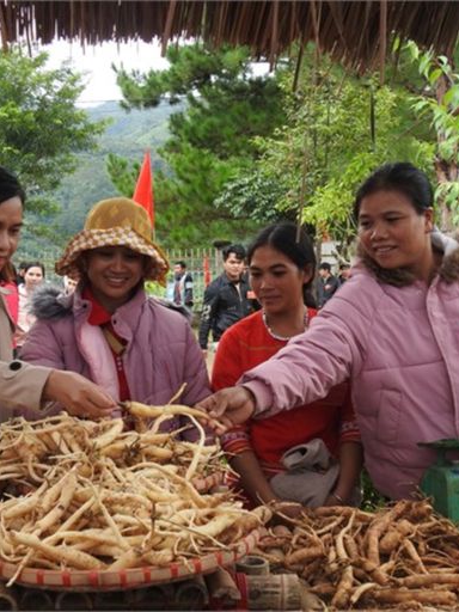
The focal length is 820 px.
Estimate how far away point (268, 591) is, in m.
1.668
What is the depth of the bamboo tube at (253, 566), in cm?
178.2
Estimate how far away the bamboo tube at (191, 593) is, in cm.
150.2
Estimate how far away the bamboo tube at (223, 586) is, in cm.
154.1
